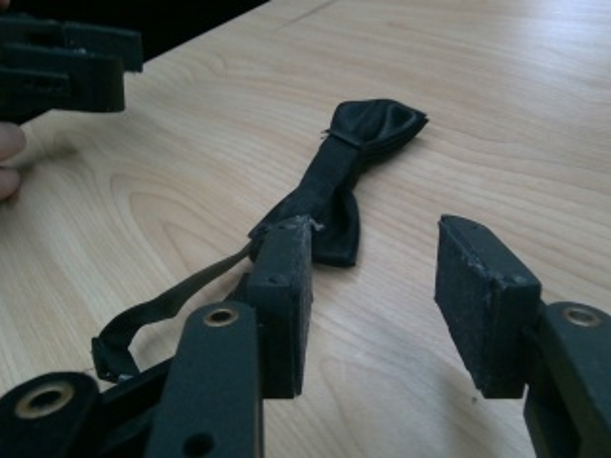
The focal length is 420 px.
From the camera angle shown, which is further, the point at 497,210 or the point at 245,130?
the point at 245,130

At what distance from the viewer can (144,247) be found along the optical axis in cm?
19.4

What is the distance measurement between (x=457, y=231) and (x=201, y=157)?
0.178m

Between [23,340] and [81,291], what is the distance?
2.6 centimetres

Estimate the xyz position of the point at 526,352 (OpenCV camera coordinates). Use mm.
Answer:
(39, 22, 70)

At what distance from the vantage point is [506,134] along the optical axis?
0.185 metres

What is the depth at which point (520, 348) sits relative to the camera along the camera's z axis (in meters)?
0.071

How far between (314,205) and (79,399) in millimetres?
111

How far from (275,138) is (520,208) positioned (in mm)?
134

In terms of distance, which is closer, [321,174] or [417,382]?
[417,382]

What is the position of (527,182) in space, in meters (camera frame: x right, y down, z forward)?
(0.091, -0.019, 0.161)

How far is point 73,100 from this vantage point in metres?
0.179

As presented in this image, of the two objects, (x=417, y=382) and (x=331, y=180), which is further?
(x=331, y=180)

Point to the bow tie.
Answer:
(350, 163)

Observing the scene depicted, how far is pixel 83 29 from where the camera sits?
242 millimetres

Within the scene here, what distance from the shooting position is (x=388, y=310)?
138mm

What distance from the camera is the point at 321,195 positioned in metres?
0.160

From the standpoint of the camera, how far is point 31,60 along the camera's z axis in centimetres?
17.0
